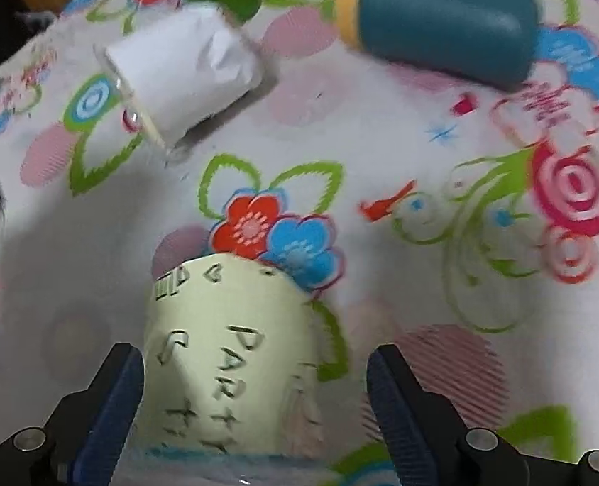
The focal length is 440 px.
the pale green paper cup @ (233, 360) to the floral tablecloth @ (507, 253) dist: 5 inches
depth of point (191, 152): 10 inches
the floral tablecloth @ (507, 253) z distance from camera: 7 inches
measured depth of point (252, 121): 10 inches
